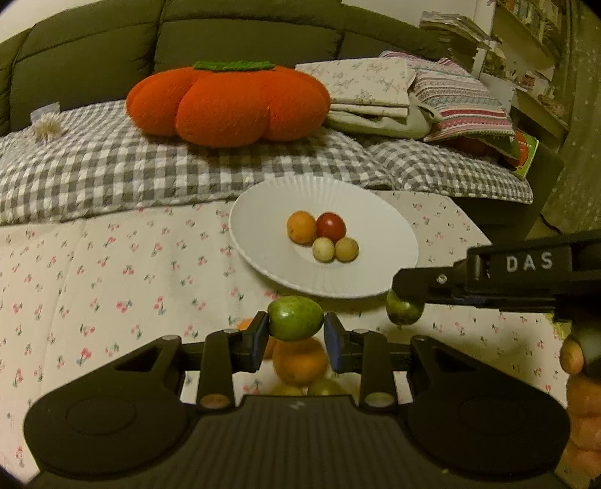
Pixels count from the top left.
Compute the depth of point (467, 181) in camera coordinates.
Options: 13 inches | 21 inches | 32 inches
21 inches
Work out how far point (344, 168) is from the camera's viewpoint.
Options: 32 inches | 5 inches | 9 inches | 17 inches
17 inches
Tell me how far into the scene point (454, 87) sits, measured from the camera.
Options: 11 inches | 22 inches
22 inches
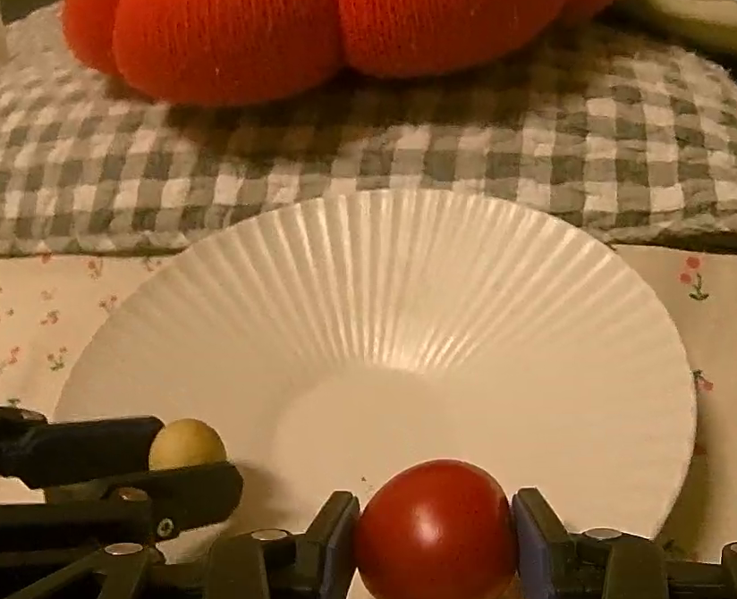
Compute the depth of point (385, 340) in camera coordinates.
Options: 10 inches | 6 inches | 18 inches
10 inches
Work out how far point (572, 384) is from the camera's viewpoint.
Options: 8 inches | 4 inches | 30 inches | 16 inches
8 inches
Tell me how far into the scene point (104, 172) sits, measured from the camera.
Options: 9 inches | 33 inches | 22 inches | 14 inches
14 inches
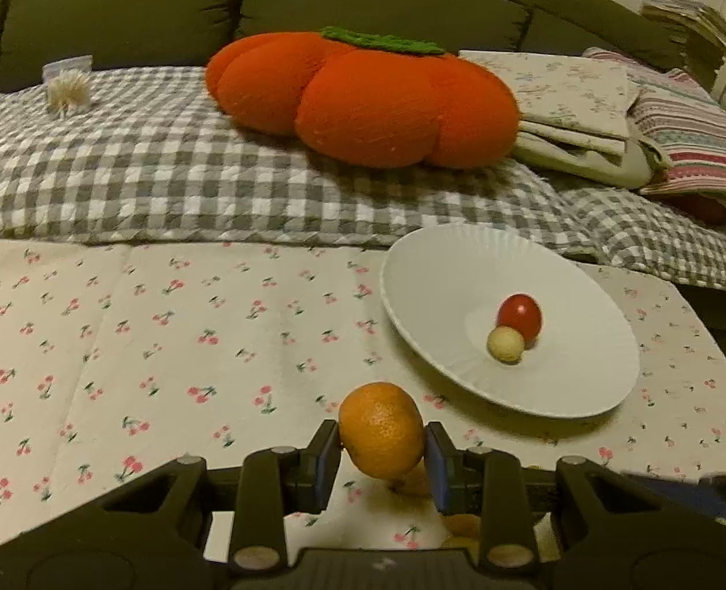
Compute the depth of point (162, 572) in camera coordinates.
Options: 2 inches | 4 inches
2 inches
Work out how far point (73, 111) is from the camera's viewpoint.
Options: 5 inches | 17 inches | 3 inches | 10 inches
17 inches
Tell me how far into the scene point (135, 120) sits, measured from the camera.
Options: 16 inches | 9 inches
16 inches
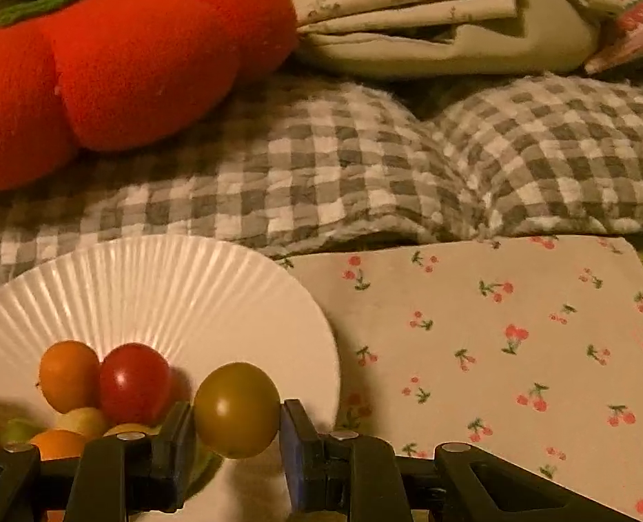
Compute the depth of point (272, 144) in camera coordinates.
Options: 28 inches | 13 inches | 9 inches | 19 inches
13 inches
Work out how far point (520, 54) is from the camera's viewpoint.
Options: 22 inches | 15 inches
15 inches
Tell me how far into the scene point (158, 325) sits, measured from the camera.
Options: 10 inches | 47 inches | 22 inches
10 inches
